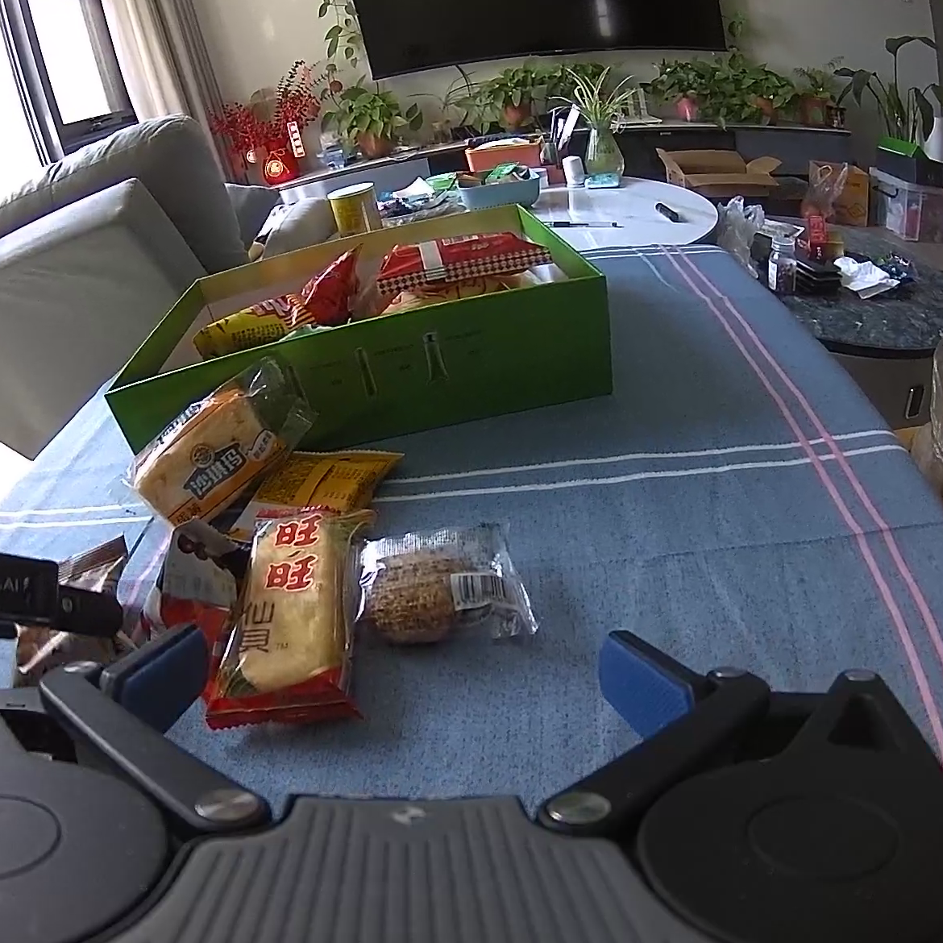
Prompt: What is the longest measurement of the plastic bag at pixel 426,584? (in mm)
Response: 55

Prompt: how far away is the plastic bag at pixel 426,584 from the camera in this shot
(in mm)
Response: 208

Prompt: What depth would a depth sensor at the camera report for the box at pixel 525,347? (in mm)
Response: 295

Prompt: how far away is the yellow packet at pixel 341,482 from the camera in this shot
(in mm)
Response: 277

